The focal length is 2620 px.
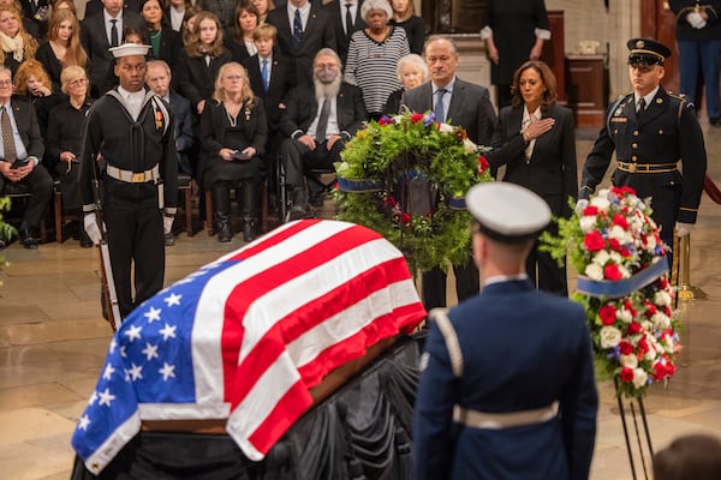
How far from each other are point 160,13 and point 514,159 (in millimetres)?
8350

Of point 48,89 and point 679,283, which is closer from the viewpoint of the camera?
point 679,283

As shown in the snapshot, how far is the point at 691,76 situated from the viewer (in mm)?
27600

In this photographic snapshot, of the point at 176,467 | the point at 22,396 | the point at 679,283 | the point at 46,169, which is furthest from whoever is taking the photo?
the point at 46,169

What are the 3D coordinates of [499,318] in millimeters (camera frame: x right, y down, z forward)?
(372, 211, 7029)

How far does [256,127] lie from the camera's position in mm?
21372

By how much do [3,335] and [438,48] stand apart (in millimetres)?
3511

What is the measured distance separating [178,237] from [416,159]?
8.53 metres

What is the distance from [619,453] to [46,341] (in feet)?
17.0

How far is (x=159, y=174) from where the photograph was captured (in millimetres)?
15547

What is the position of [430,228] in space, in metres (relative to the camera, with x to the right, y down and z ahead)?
(0.36, -0.06, 13.24)

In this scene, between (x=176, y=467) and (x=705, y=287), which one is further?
(x=705, y=287)

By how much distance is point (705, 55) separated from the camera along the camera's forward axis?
2728 centimetres

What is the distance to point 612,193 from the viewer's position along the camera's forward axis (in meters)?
10.0

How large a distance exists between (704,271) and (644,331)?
351 inches

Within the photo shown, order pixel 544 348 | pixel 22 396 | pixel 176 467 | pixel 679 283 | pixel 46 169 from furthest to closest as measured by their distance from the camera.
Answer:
pixel 46 169 > pixel 679 283 > pixel 22 396 > pixel 176 467 > pixel 544 348

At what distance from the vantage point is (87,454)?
9608 mm

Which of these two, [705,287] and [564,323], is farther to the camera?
[705,287]

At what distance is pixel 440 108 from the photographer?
15001 millimetres

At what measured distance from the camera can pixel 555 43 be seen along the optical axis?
28981 mm

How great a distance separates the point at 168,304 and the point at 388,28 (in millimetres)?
12890

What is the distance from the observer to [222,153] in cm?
2111

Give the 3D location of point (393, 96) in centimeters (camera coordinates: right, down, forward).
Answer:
(27, -116, 2116)
